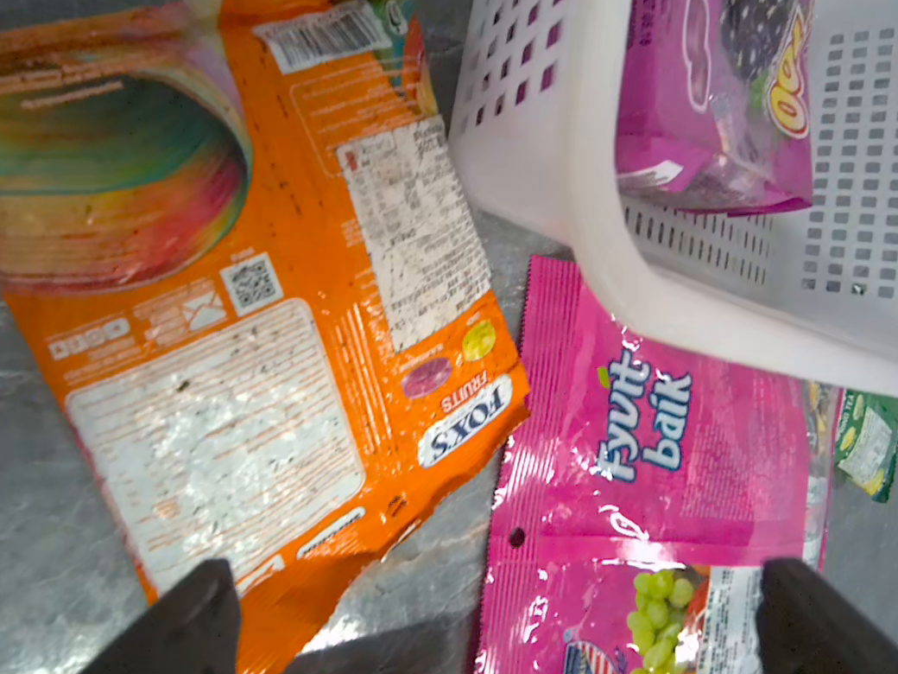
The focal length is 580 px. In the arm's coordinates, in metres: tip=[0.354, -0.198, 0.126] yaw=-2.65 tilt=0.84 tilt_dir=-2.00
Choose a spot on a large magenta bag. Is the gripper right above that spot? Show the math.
Large magenta bag: pixel (643, 449)
Going straight down, the gripper lands at: (287, 459)
Error right in the image ~ 0.163 m
Error up in the image ~ -0.032 m
Image right, in the arm's axes = (cos(yaw), sin(yaw)) = (cos(-2.65), sin(-2.65)) = (-0.882, -0.472)
Image up, in the arm's axes = (-sin(yaw), cos(yaw)) = (0.472, -0.882)
Move = error right * image right + error up * image up = 0.163 * (-0.882, -0.472) + (-0.032) * (0.472, -0.882) = (-0.159, -0.049) m
Goal = tip + move = (0.354, -0.198) + (-0.159, -0.049) = (0.195, -0.247) m
Length of the move = sqrt((-0.159)**2 + (-0.049)**2) = 0.166 m
Lined up (within 0.02 m)? 0.166 >= 0.02, so no
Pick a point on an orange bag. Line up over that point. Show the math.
Orange bag: pixel (229, 288)
Going straight down, the gripper lands at: (287, 459)
Error right in the image ~ -0.015 m
Error up in the image ~ 0.043 m
Image right, in the arm's axes = (cos(yaw), sin(yaw)) = (cos(-2.65), sin(-2.65)) = (-0.882, -0.472)
Image up, in the arm's axes = (-sin(yaw), cos(yaw)) = (0.472, -0.882)
Move = error right * image right + error up * image up = -0.015 * (-0.882, -0.472) + 0.043 * (0.472, -0.882) = (0.034, -0.031) m
Goal = tip + move = (0.354, -0.198) + (0.034, -0.031) = (0.388, -0.229) m
Length of the move = sqrt(0.034**2 + (-0.031)**2) = 0.046 m
Lined up already (within 0.02 m)? 0.046 >= 0.02, so no
